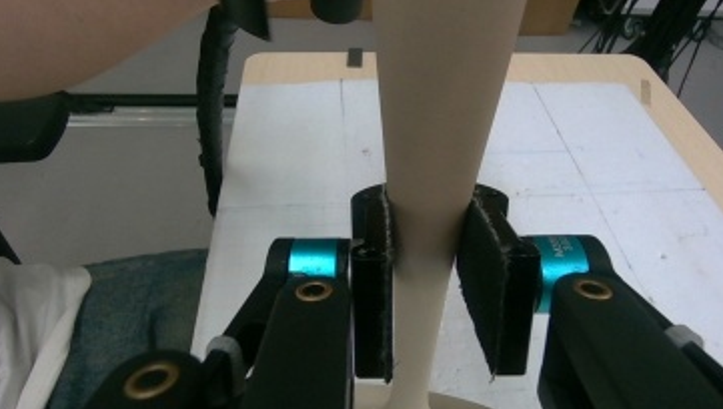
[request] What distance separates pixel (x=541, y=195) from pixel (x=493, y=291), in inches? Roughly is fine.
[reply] Roughly 16in.
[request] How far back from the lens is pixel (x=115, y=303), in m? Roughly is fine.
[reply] About 0.45m from the camera.
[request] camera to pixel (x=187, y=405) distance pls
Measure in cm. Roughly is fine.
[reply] I'd say 5cm.
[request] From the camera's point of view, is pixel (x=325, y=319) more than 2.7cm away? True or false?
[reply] true
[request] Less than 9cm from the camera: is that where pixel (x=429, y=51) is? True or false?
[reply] true
